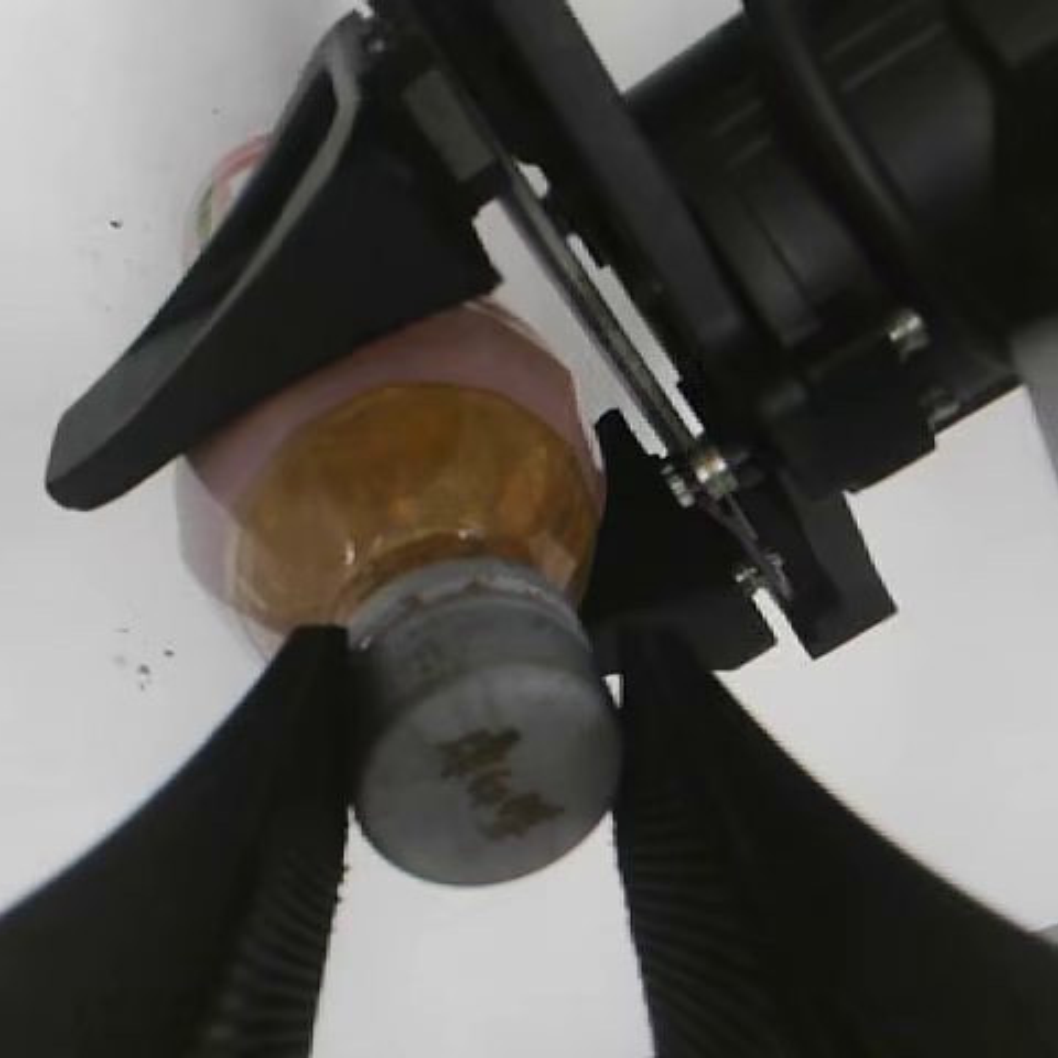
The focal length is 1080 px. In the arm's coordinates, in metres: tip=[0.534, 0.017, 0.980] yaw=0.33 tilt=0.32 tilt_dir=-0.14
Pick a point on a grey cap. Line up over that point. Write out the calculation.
Grey cap: at (483, 737)
Spot straight below the gripper: (489, 715)
Offset right in the image ≈ -0.004 m
Offset up in the image ≈ 0.009 m, after correcting for the viewing angle (in raw pixels, the point is below the landing spot)
Image right, in the arm's axes = (cos(yaw), sin(yaw)) = (cos(0.33), sin(0.33)) = (0.946, 0.324)
Image up, in the arm's axes = (-sin(yaw), cos(yaw)) = (-0.324, 0.946)
Move = offset right · image right + offset up · image up = -0.004 · (0.946, 0.324) + 0.009 · (-0.324, 0.946) = (-0.007, 0.007) m
Target = tip + move = (0.534, 0.017) + (-0.007, 0.007) = (0.527, 0.024) m
Length of the move = √((-0.007)² + 0.007²) = 0.010 m
Already lined up (within 0.02 m)? 0.010 < 0.02, so yes
